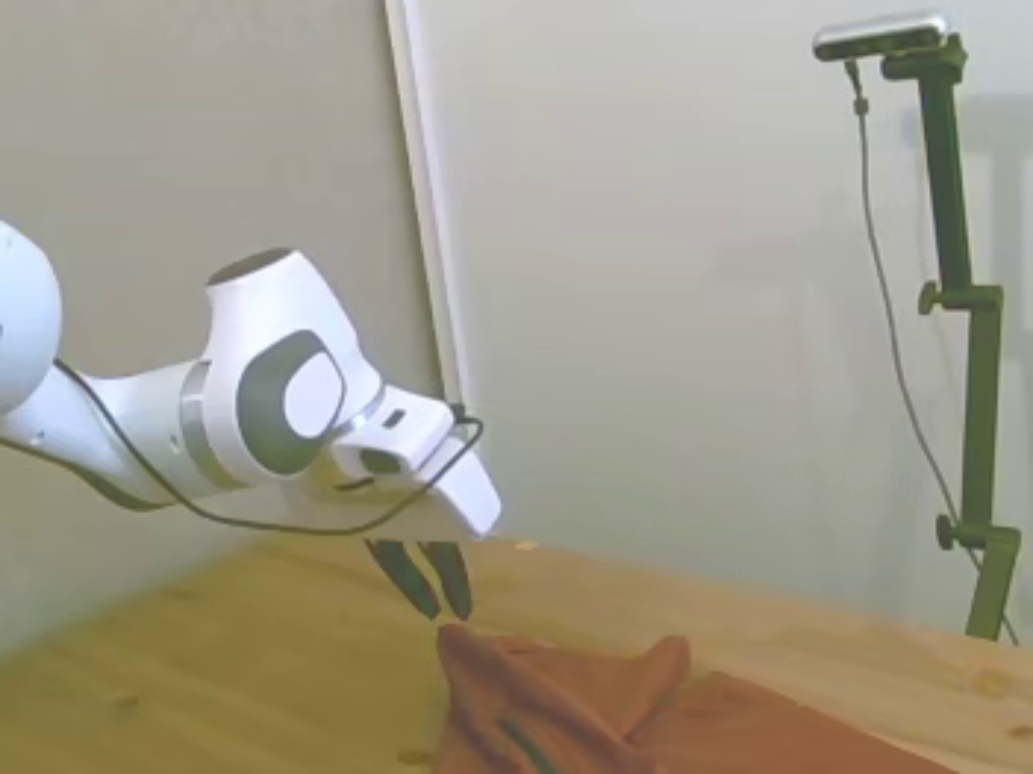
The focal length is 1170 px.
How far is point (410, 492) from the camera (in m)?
0.893
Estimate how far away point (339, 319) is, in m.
0.855
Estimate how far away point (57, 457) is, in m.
0.777
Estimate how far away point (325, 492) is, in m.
0.950
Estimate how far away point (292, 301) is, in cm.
82.0
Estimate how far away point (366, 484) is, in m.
0.897
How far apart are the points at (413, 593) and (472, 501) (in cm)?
15.4
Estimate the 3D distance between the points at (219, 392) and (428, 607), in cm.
31.6
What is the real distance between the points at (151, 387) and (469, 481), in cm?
23.6
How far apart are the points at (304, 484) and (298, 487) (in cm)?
1.0
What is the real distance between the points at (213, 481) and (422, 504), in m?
0.168
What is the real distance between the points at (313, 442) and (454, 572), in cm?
22.3
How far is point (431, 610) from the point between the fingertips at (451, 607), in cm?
1.8
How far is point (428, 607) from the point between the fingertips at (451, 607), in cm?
2.0
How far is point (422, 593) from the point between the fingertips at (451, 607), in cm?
2.9
